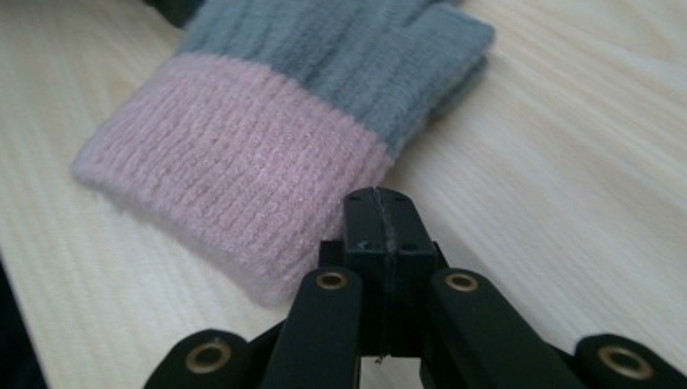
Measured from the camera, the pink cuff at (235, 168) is 4.6 in away.
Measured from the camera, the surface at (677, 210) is 4.7 in away.
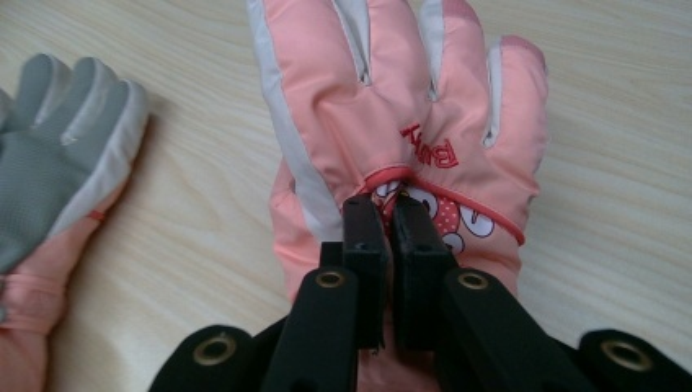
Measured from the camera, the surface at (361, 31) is 4.4 in away.
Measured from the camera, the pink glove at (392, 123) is 4.0 in away.
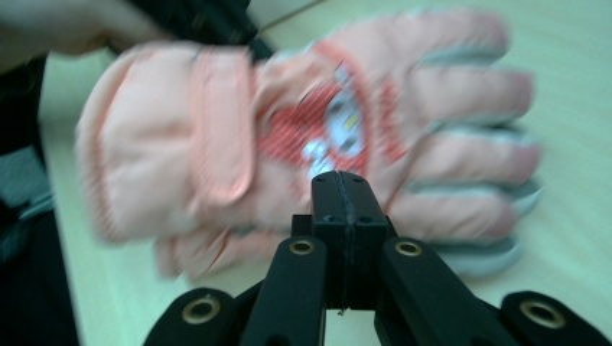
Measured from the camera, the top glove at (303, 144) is 5.4 in away.
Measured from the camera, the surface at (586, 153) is 7.7 in away.
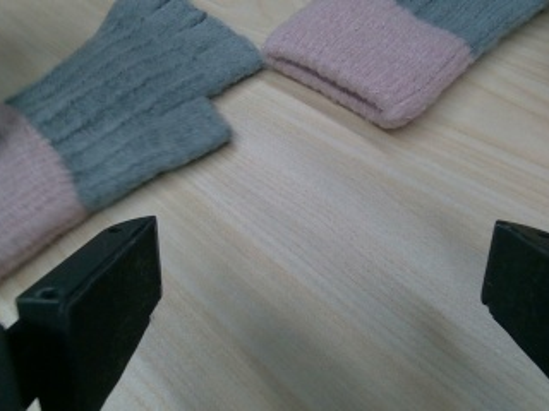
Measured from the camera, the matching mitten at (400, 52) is 6.1 in away.
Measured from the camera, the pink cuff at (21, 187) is 6.2 in away.
